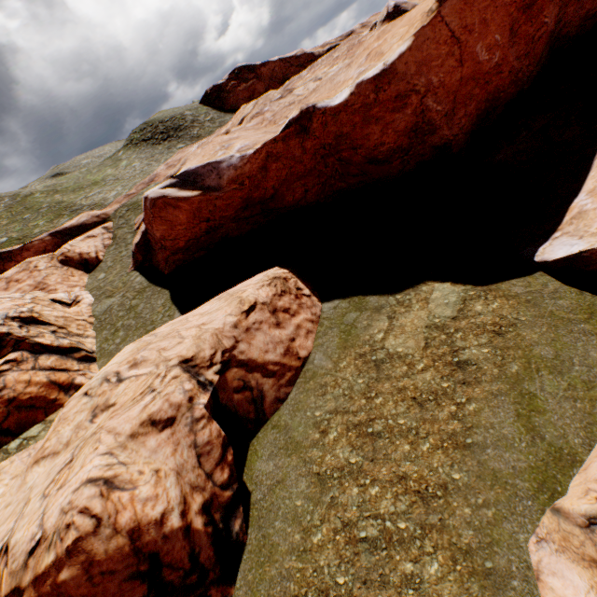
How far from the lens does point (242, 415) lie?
11.7m

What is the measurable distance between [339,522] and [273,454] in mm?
3032

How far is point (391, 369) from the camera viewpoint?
11977mm

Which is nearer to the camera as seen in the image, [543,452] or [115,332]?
[543,452]

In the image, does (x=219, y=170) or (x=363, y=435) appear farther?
(x=219, y=170)

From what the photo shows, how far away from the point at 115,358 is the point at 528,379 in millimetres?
16908

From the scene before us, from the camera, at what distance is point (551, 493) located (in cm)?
808

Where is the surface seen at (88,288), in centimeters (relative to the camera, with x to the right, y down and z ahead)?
(-1740, -81, 2469)

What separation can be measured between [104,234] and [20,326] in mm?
15335

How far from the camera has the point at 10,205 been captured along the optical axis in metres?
46.4

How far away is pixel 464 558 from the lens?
25.2 feet

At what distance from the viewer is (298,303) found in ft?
49.5

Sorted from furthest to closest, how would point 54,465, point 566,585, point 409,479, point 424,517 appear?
point 54,465 > point 409,479 > point 424,517 > point 566,585

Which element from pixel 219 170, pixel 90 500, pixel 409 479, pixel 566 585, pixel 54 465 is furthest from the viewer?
pixel 219 170

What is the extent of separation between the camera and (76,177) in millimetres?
51688

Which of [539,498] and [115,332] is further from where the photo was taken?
[115,332]

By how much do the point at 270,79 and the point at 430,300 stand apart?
57.1m

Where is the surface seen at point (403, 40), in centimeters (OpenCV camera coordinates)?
(562, -1380, 1598)

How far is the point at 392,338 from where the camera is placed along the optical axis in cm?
1296

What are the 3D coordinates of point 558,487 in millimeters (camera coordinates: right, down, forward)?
(7078, 5147, 8133)

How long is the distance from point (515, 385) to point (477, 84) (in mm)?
18274

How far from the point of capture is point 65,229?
100 ft

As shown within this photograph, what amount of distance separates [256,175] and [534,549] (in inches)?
771
